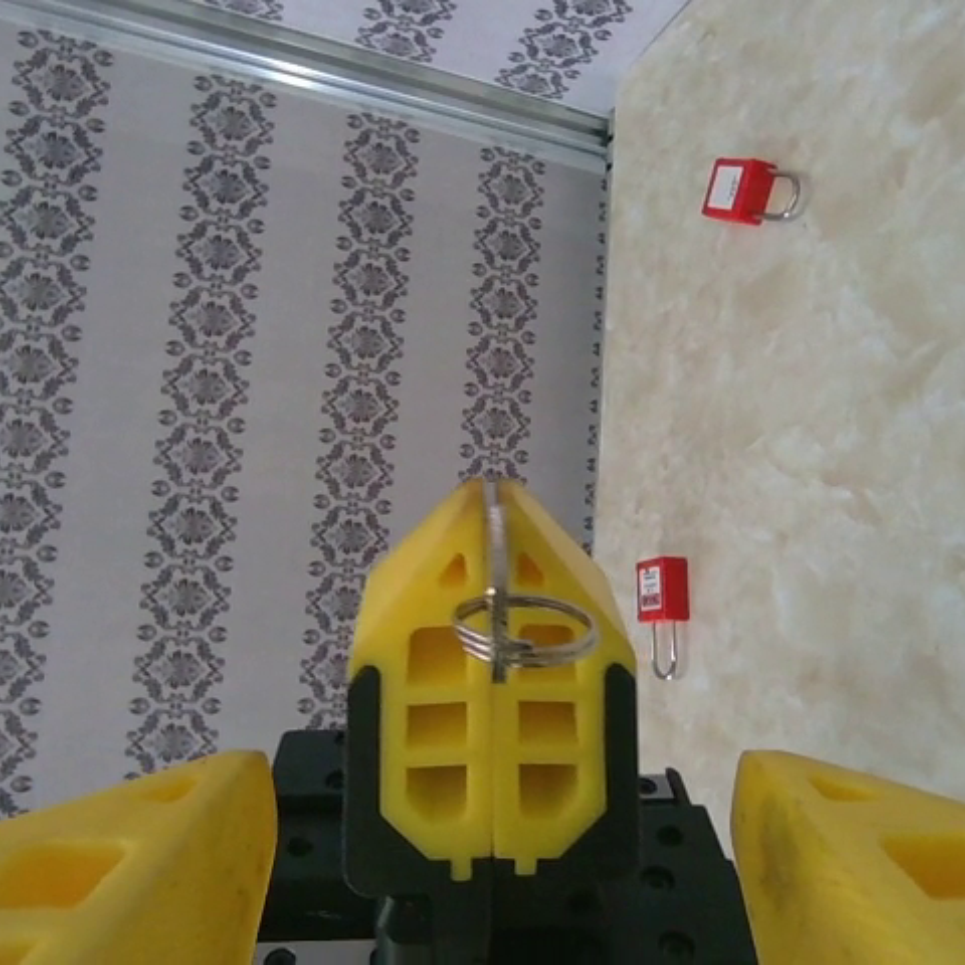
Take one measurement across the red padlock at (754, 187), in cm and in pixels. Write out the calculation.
True size ≈ 3.9 cm
Edge pixels: (747, 225), (760, 162)
Size in the image = sqrt((760 - 747)^2 + (225 - 162)^2) = 64 px
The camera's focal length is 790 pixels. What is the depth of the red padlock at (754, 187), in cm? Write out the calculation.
Distance from the camera = focal length * true size / size in the image = 790 * 3.9 / 64 = 48.1 cm
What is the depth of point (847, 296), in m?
0.444
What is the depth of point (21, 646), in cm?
61.5
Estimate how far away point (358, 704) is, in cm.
13.4
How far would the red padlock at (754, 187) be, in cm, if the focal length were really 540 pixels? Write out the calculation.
Distance from the camera = focal length * true size / size in the image = 540 * 3.9 / 64 = 32.9 cm
